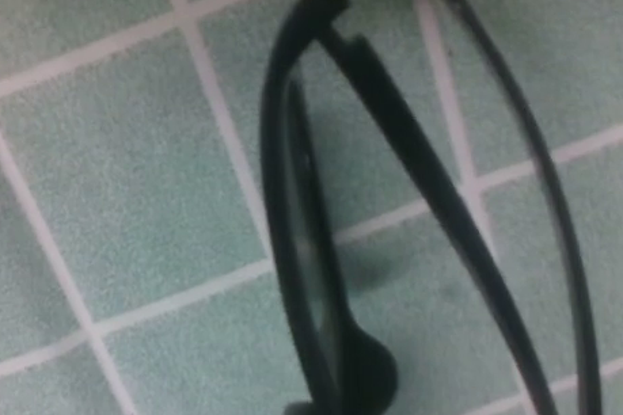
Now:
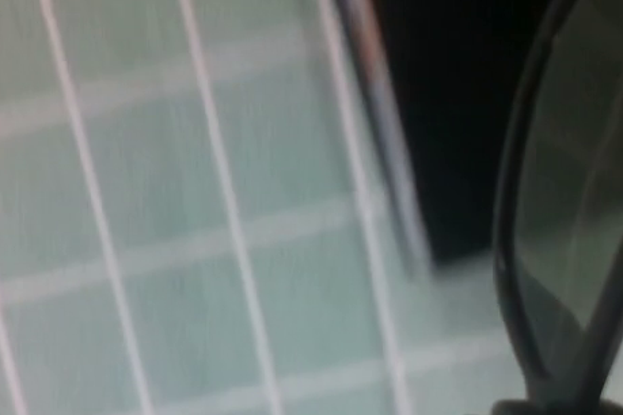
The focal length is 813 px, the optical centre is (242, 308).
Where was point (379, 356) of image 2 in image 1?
out of view
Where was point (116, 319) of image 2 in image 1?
out of view
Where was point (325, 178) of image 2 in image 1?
out of view
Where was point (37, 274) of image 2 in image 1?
out of view
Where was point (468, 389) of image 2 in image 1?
[115, 131]
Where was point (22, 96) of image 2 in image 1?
out of view
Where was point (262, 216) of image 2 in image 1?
out of view
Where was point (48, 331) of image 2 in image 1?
out of view
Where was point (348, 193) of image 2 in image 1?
out of view
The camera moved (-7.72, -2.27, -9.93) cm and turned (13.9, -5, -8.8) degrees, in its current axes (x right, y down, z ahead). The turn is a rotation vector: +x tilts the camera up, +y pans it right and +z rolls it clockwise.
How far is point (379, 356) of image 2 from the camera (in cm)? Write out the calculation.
Same point in image 1: out of view, so can't triangulate
Depth by eye ≈ 25.2 cm
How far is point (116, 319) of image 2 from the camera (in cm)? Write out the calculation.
Same point in image 1: out of view, so can't triangulate
Depth by eye ≈ 25.5 cm
